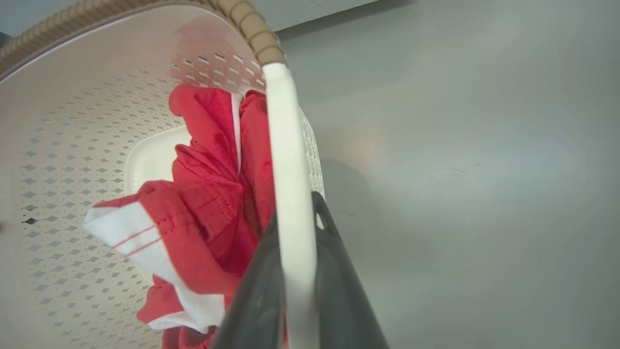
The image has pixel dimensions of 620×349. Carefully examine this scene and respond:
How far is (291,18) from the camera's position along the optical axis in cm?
27.9
